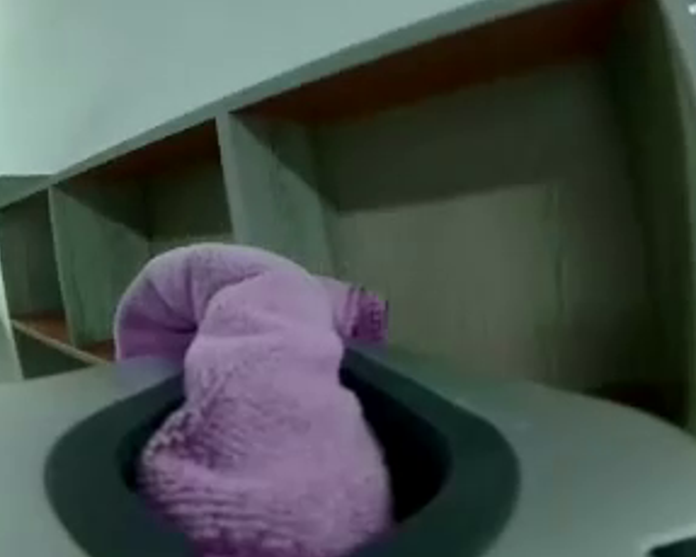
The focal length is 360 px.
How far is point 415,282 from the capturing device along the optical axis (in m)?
0.33

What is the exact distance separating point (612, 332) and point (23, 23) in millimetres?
1332

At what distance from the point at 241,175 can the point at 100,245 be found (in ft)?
1.02

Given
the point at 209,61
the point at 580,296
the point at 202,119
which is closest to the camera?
the point at 202,119

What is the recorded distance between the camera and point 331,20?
0.29 metres

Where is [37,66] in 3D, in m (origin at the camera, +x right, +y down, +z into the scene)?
(-0.736, -0.440, 0.572)

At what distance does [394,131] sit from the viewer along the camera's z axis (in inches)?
11.60

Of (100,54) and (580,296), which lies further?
(100,54)

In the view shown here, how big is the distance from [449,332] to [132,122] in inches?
19.68

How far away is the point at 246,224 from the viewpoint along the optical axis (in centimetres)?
22.4

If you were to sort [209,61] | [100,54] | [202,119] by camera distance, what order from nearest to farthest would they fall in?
[202,119]
[209,61]
[100,54]

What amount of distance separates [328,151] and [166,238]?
0.27m

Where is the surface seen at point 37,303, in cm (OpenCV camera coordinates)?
(-55.6, 9.0, 55.9)

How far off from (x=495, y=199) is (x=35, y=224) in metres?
0.74

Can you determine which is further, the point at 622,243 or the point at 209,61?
the point at 209,61

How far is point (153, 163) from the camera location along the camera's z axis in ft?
1.11

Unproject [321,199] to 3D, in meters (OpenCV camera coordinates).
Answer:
(-0.022, -0.066, 0.310)

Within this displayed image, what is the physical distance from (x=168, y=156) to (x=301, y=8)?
20.6cm

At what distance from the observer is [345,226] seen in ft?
1.11

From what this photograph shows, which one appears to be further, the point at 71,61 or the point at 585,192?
the point at 71,61

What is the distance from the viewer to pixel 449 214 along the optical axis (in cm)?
29.8

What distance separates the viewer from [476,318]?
12.41 inches

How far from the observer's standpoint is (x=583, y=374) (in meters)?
0.29
